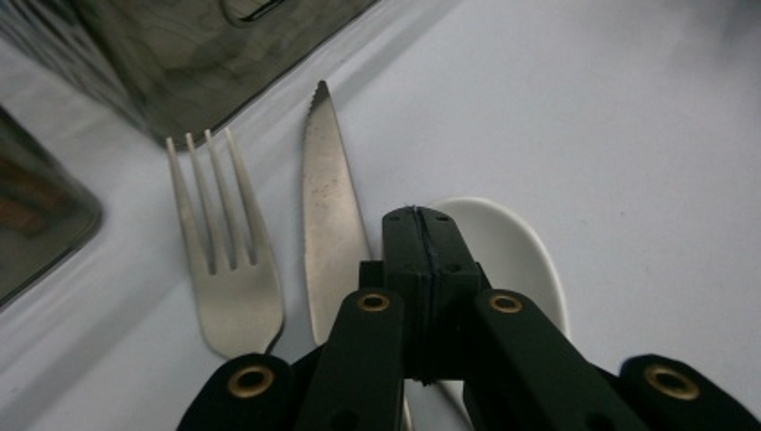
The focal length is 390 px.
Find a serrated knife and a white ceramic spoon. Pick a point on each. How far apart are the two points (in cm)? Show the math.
Serrated knife: pixel (327, 207), depth ≈ 12.7 cm
White ceramic spoon: pixel (524, 261), depth ≈ 11.6 cm
Gap across the image ≈ 6.3 cm
Depth gap = 12.7 − 11.6 = 1.1 cm
Total distance = √(gap across the image² + depth gap²) = √(6.3² + 1.1²) = 6.4 cm
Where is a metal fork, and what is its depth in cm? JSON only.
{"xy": [223, 270], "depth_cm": 11.4}
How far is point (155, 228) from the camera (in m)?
0.12
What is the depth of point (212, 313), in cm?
11.0
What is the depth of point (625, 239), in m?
0.14
